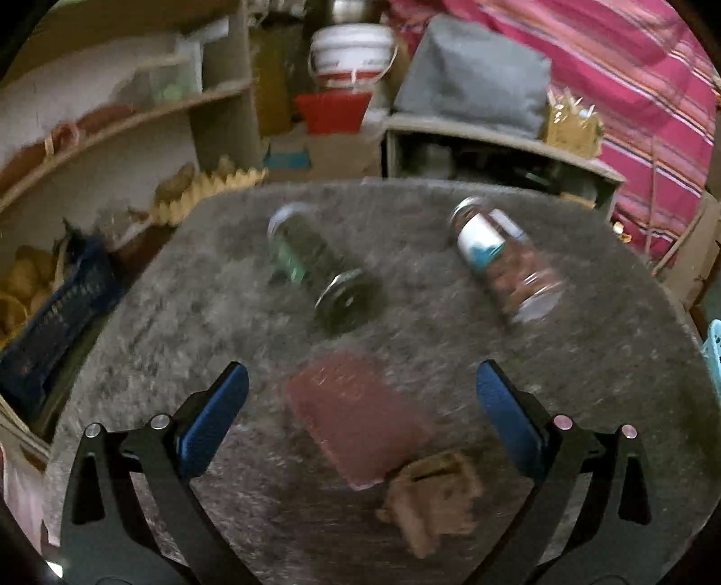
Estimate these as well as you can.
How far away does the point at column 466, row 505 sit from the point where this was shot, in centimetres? 9.1 cm.
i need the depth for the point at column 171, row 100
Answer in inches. 15.9 in.
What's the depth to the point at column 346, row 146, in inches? 25.2 in.
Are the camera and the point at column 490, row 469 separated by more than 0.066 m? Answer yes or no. Yes.
